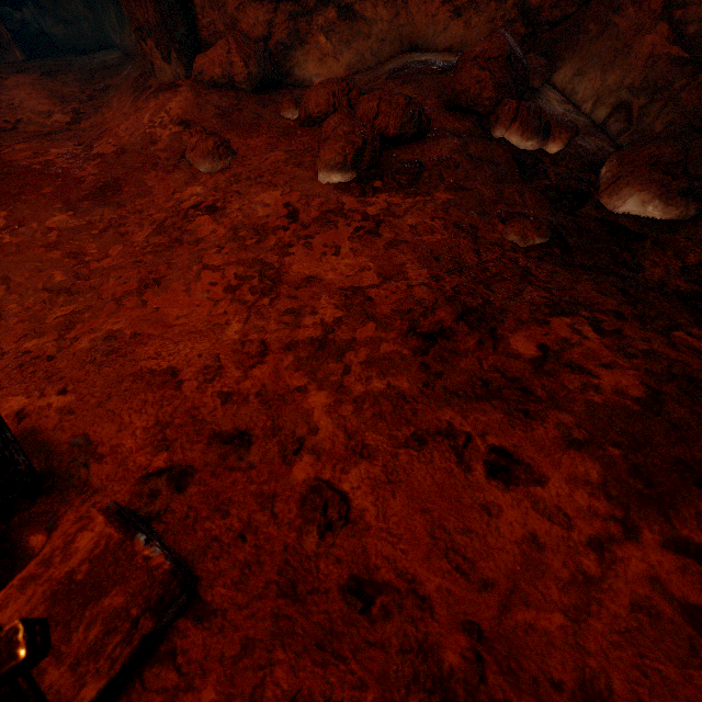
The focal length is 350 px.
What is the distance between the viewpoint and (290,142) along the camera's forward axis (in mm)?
1572

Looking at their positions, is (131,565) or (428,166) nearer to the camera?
(131,565)

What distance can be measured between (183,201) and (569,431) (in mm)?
1518

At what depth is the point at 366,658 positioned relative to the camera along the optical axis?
420 mm

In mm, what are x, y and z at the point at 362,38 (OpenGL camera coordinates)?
(64, 1737, -1954)

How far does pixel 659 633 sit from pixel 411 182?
1.24 m

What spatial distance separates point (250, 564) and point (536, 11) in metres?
2.26

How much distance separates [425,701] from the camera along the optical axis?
37 cm

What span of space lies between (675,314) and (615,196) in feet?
1.84

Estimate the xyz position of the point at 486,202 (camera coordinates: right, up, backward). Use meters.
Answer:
(0.46, 0.51, -1.20)

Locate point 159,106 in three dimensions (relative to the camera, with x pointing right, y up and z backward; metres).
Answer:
(-0.98, 1.25, -1.79)

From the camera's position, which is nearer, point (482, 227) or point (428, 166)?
point (482, 227)

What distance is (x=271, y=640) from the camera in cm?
44

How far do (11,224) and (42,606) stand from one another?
159 cm

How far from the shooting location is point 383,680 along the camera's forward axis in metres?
0.41

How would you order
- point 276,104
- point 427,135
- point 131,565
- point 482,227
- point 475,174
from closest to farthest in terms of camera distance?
point 131,565 → point 482,227 → point 475,174 → point 427,135 → point 276,104

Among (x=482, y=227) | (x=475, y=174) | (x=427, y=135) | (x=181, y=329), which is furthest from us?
(x=427, y=135)

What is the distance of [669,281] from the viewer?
0.95m

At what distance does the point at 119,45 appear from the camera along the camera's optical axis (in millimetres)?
3156

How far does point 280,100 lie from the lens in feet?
6.30

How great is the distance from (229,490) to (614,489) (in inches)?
23.5

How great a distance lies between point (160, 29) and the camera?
1.75 metres

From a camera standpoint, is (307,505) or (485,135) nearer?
(307,505)
